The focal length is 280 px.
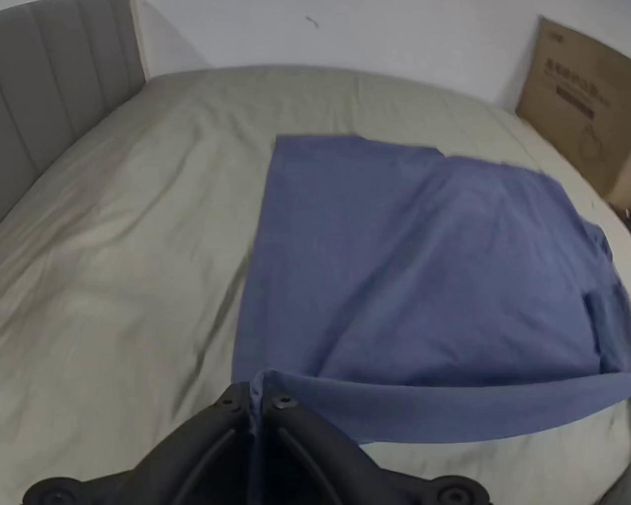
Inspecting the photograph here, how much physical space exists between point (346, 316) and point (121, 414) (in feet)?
0.63

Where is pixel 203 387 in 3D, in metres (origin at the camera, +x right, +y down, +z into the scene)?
(-0.075, 0.096, 0.172)

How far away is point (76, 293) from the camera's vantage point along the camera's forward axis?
0.656 ft

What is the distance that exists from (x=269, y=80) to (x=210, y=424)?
0.78 metres

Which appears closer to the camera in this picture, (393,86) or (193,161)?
(193,161)

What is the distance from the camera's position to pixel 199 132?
423 mm

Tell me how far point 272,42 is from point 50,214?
0.86 meters

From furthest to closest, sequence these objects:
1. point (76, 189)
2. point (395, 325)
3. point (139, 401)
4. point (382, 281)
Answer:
point (76, 189)
point (382, 281)
point (395, 325)
point (139, 401)

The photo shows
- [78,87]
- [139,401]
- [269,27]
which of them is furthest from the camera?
[269,27]

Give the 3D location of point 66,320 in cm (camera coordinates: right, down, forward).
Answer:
(-21.9, 6.0, 18.0)

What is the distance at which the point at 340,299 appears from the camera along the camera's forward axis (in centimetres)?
24.3

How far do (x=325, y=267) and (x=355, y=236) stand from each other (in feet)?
0.18

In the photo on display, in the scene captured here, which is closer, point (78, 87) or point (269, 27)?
point (78, 87)

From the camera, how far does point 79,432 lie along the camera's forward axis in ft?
0.41

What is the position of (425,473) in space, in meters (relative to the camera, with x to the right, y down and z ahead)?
(0.089, 0.153, 0.155)

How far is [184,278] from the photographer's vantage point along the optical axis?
9.13 inches

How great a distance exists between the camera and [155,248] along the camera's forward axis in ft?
0.82

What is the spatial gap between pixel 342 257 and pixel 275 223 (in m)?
0.08

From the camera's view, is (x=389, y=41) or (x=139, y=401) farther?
(x=389, y=41)

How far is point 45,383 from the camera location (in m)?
0.14

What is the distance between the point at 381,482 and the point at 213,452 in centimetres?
4.5

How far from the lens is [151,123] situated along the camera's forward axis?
1.489 feet

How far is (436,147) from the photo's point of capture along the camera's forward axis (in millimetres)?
476
